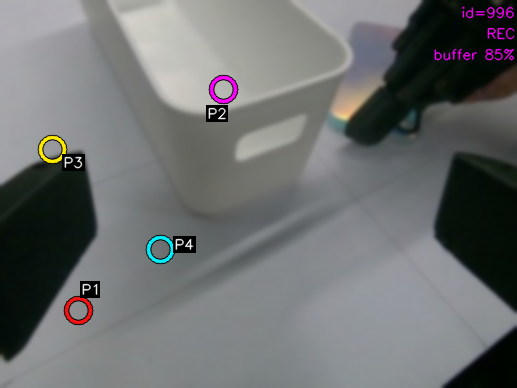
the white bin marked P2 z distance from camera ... 28.5cm
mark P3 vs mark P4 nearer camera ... mark P4
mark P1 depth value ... 17.8cm
